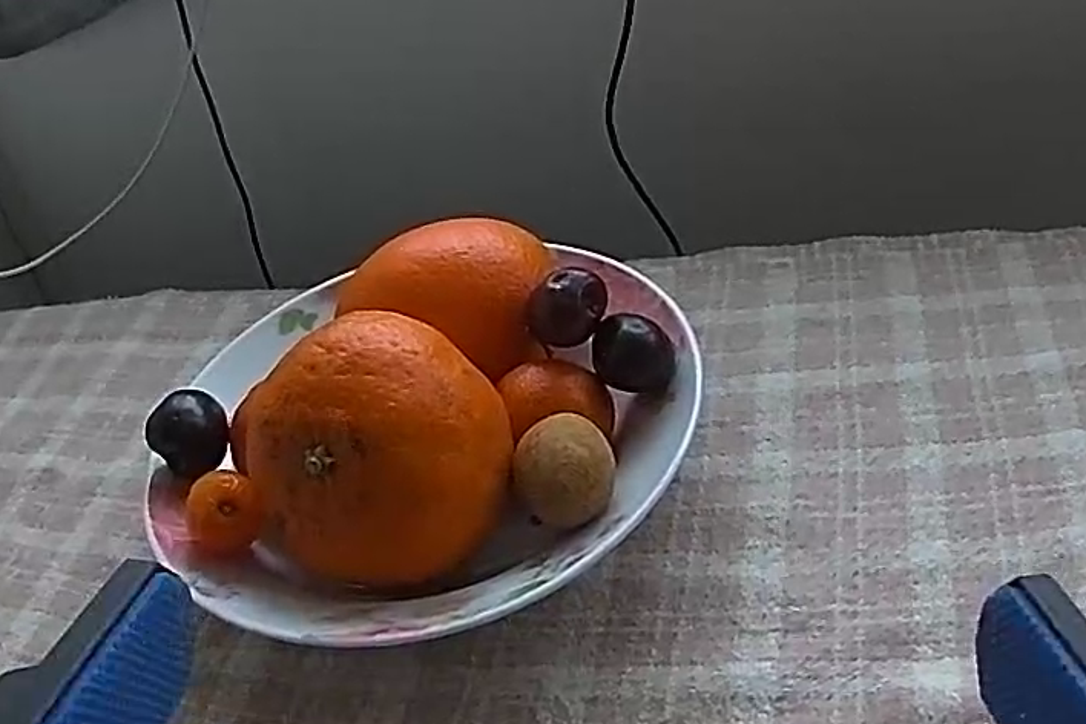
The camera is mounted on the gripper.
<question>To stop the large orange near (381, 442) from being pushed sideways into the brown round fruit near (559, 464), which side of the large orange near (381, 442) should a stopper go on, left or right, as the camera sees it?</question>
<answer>right</answer>
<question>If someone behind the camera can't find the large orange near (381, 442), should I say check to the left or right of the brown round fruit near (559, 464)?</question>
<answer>left</answer>
